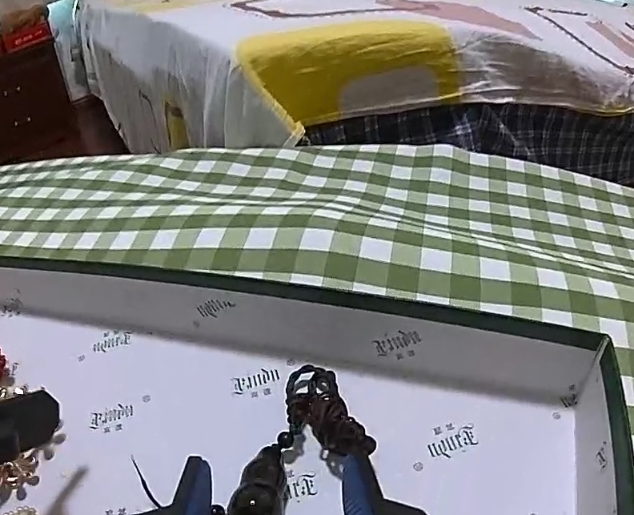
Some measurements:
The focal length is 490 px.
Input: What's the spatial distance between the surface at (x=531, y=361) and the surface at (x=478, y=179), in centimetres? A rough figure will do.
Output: ~21 centimetres
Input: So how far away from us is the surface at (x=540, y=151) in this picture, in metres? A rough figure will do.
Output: ~0.58 metres
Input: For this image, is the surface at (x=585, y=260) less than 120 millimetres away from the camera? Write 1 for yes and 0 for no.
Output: 0
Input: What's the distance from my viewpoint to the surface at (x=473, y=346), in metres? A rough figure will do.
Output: ~0.17 metres
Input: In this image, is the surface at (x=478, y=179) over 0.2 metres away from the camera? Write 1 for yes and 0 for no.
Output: 1
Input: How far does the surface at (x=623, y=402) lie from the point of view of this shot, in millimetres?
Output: ~129 millimetres
